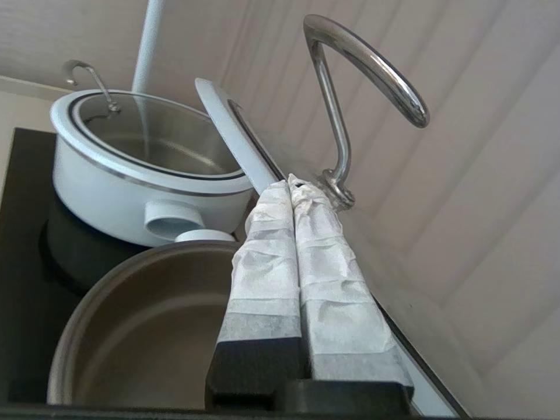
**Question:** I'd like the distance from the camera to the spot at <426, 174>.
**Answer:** It's about 0.469 m away.

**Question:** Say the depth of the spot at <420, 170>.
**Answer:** The depth is 0.476 m.

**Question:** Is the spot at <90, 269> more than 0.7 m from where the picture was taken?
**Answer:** no

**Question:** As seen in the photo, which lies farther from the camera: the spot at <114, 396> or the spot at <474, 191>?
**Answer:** The spot at <474, 191>.

